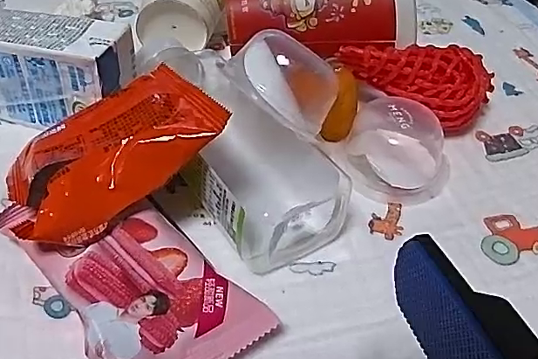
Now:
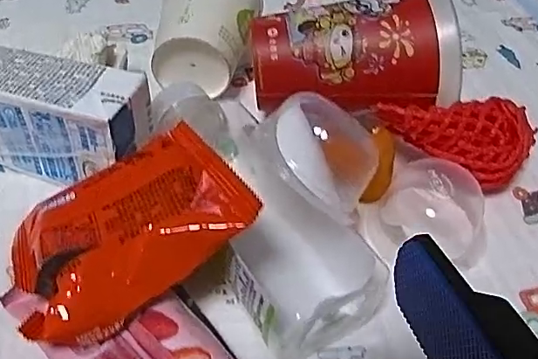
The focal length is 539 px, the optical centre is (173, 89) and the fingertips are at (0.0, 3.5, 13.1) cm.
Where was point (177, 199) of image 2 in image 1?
[156, 117]
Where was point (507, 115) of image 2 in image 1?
[463, 58]
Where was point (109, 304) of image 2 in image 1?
[94, 207]
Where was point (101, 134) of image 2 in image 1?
[89, 73]
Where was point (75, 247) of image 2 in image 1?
[64, 159]
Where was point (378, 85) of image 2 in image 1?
[340, 32]
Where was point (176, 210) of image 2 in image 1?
[155, 124]
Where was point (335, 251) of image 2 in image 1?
[302, 173]
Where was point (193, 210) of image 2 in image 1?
[170, 124]
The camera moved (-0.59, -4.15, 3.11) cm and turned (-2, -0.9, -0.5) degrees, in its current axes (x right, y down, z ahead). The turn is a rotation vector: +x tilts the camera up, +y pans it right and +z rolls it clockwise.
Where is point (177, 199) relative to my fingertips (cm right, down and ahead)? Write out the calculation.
Same point in image 1: (156, 117)
Lens distortion: small
Without the rotation = (156, 117) rotated by (2, 0.9, 0.5) degrees = (164, 98)
Shift in y = 98 − 199 = -101 px
Pixels from centre = 98 − 89 = 9 px
Depth = (focal length × move down − pixels from centre × move ahead) ÷ shift = (539 × (-4.15) − 9 × 3.11) ÷ (-101) = (-2236.85 − 27.99) ÷ (-101) = -2264.84 ÷ (-101) = 22.4 cm
Right of the camera = (x − centre x) × depth ÷ focal length = (177 − 173) × 22.4 ÷ 539 = 0.2 cm
Down from the camera = (y − centre y) × depth ÷ focal length = (199 − 89) × 22.4 ÷ 539 = 4.6 cm
Offset = (right, down, depth) − fingertips = (0.2, 4.6, 22.4) − (0.0, 3.5, 13.1) = (0.2, 1.1, 9.3) cm
If I closed now, would that point be between the fingertips? no
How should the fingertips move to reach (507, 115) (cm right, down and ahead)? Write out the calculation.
Same point in image 1: (463, 58)
Lens distortion: too large to triangulate
Depth ≈ 26.1 cm
Right of the camera ≈ 18.9 cm
Down from the camera ≈ 1.5 cm
Offset = (right, down, depth) − fingertips = (18.9, 1.5, 26.1) − (0.0, 3.5, 13.1) = (18.9, -2.0, 13.0) cm
If I closed now, would that point be between the fingertips? no
